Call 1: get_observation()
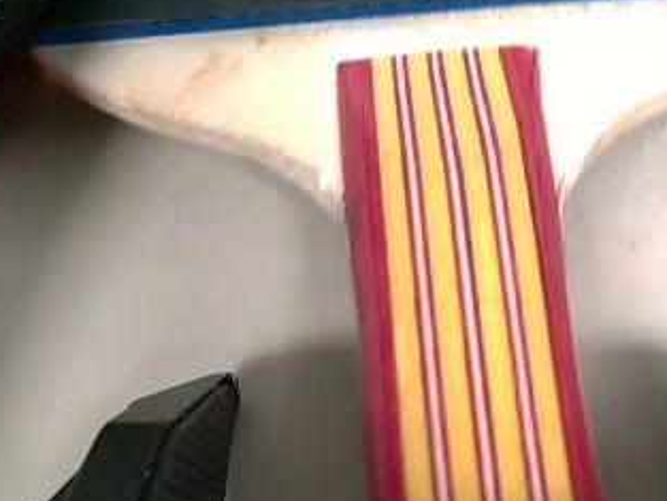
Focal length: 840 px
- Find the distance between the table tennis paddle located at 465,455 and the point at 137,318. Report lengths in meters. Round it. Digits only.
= 0.05
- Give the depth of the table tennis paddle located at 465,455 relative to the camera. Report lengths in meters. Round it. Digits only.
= 0.09
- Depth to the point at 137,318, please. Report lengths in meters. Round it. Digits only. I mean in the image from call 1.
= 0.11
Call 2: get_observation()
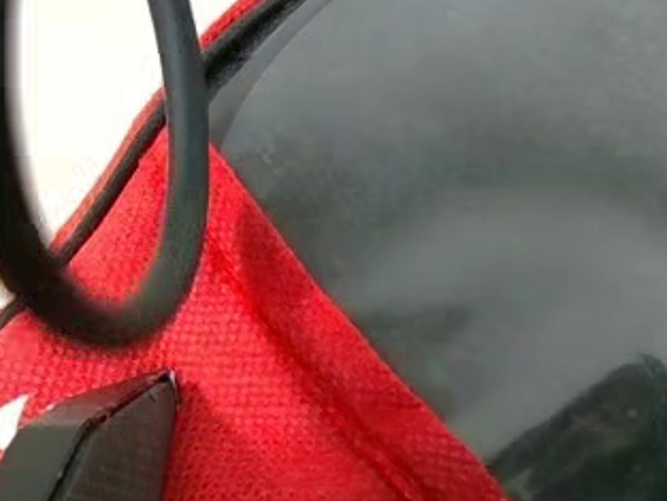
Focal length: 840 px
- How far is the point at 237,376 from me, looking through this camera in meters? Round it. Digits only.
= 0.11
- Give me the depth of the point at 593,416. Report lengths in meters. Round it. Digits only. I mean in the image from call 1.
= 0.10
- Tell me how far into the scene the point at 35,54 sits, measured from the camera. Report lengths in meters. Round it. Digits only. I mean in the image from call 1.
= 0.12
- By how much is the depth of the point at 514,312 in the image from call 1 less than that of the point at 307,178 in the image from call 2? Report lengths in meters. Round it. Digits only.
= 0.02
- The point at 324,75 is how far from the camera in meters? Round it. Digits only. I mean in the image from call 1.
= 0.12
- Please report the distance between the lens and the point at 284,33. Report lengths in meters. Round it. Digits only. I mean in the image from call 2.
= 0.12
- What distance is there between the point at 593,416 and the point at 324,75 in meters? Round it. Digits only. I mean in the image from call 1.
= 0.06
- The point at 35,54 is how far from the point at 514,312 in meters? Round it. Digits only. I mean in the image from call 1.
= 0.07
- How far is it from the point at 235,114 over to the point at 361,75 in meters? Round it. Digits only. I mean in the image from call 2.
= 0.02
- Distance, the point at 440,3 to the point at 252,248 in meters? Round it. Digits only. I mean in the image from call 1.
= 0.04
